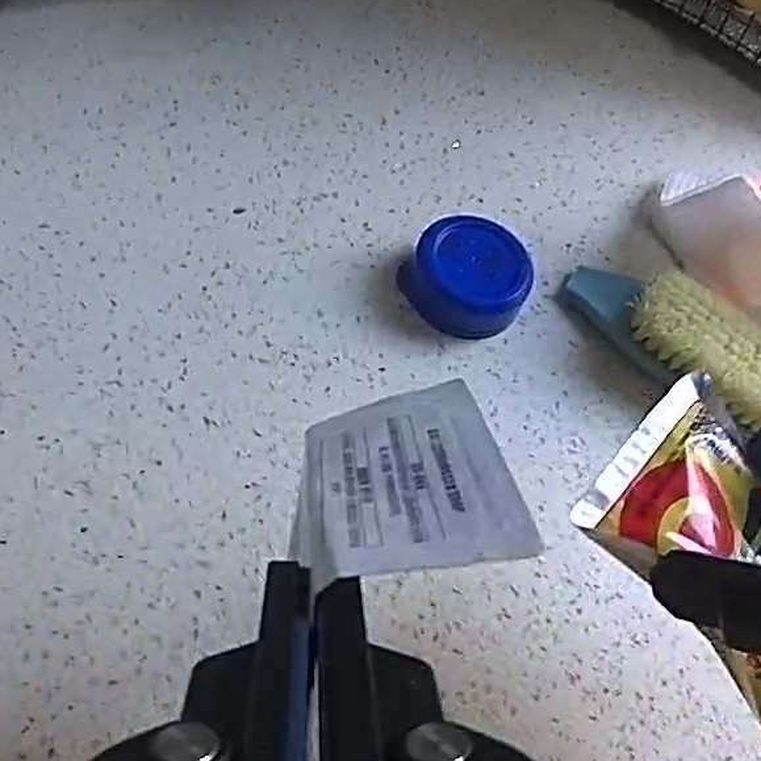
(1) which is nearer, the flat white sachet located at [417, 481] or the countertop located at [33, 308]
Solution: flat white sachet
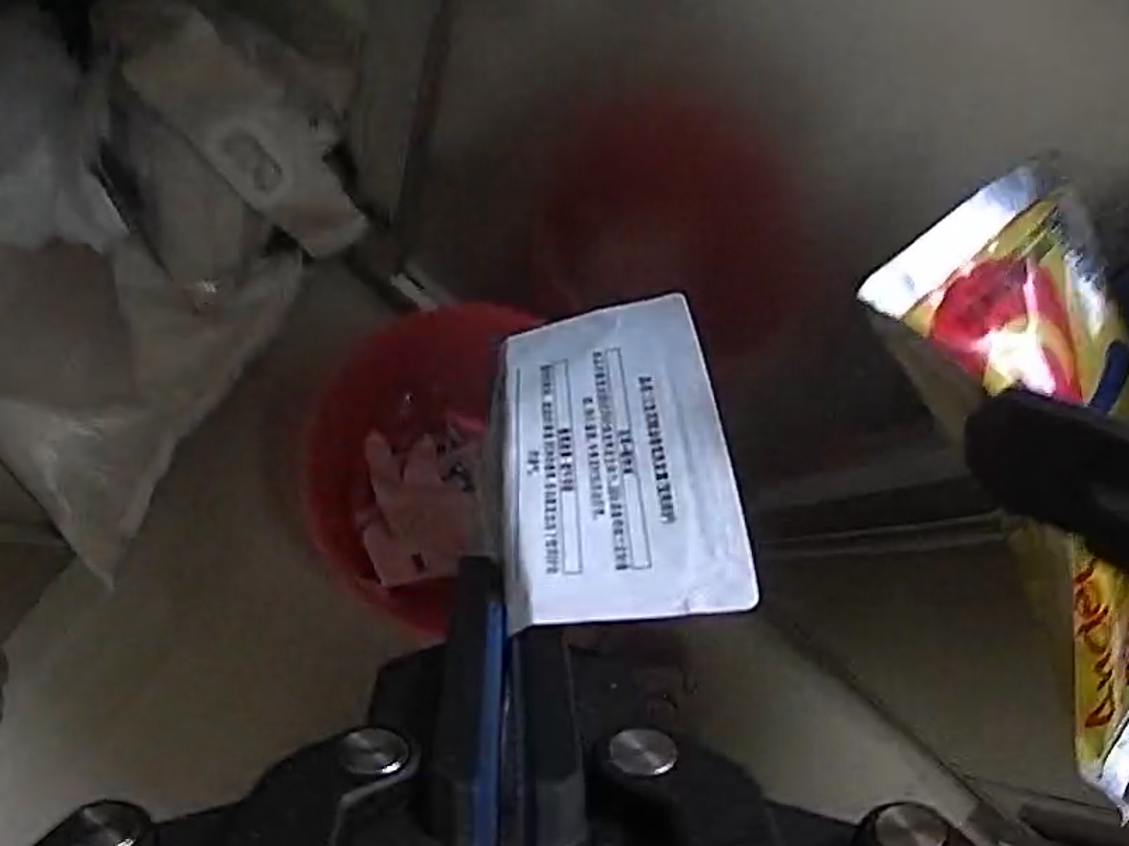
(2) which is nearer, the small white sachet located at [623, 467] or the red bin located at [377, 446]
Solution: small white sachet
